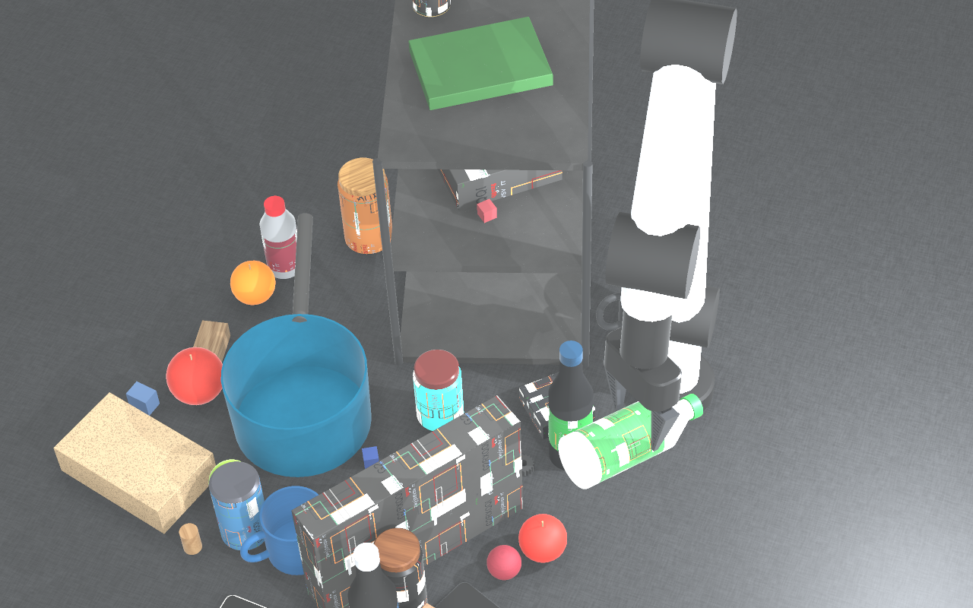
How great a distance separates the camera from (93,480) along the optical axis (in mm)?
2580

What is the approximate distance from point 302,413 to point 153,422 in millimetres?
209

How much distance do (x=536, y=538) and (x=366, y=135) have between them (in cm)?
84.4

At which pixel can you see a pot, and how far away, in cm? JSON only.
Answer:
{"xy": [298, 385], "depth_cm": 270.7}

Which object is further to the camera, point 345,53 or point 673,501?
point 345,53

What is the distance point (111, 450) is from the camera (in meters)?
2.581

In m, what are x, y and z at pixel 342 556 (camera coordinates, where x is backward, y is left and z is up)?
(-2.374, 0.181, -0.317)

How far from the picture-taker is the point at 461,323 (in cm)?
275.9

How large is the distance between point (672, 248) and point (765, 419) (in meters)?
0.662

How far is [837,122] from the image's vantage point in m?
3.017

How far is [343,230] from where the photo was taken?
2.859 metres

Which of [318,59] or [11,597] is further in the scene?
[318,59]

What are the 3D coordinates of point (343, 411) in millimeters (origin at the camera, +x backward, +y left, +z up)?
(-2538, 192, -144)

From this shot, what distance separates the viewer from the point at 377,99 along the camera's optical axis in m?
3.084

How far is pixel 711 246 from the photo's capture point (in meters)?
2.857

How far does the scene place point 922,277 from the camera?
2.805 m

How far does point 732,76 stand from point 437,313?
68.9 cm

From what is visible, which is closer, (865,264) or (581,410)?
(581,410)
